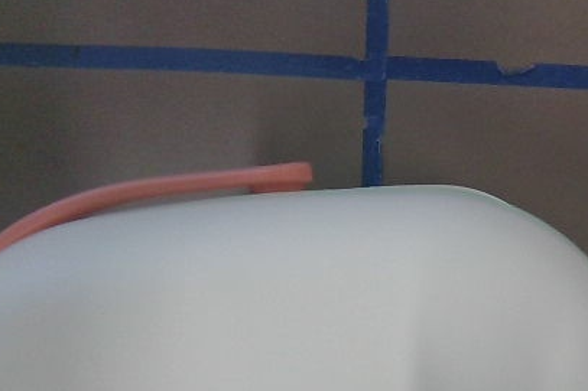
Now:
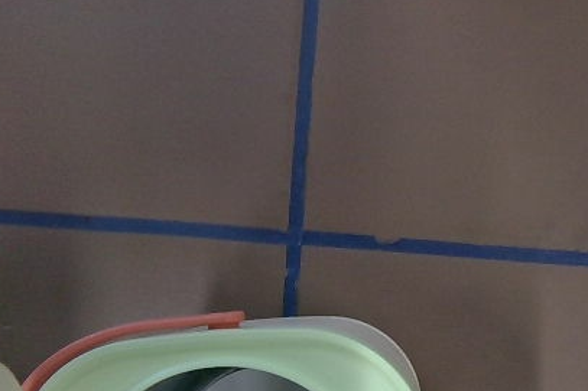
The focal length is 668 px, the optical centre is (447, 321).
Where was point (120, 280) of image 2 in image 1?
[130, 142]
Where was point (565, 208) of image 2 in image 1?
out of view
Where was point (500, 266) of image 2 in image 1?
out of view
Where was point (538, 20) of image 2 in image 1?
out of view
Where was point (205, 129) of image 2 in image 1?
out of view
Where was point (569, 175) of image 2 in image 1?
out of view
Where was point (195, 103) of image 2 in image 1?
out of view
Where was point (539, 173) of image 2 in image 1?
out of view
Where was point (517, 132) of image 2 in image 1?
out of view
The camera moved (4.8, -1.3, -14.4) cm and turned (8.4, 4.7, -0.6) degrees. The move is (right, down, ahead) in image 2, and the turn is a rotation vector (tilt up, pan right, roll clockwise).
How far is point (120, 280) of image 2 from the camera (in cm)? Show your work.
In image 1: (130, 142)
Lens distortion: small
With the camera's turn undone = (130, 142) rotated by (-8.4, -4.7, 0.6) degrees = (72, 235)
Shift in x = 72 - 120 = -48 px
Pixels from centre = 72 - 447 = -375 px
Depth = (focal length · move right - pixels from centre · move ahead) / shift = (668 · 4.8 - (-375) · (-14.4)) / (-48) = (3206.4 - 5400) / (-48) = -2193.6 / (-48) = 45.7 cm
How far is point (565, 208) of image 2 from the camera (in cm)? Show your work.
In image 1: out of view, so can't triangulate
Depth by eye ≈ 46.1 cm
